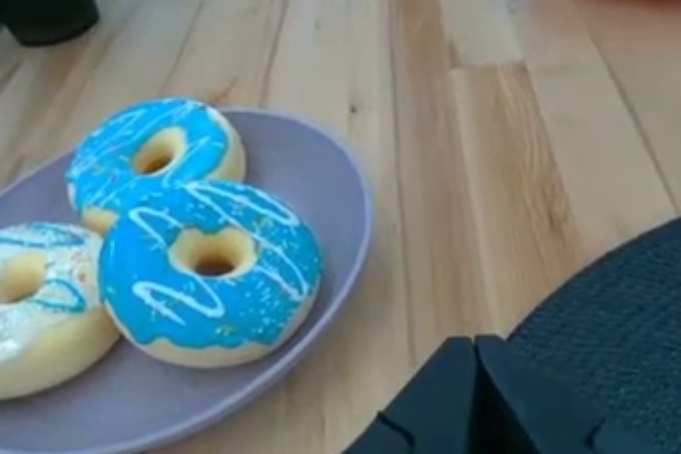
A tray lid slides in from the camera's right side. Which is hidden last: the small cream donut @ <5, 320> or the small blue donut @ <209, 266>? the small cream donut
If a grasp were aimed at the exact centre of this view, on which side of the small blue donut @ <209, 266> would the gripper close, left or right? right
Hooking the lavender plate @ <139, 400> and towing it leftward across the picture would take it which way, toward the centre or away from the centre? away from the centre
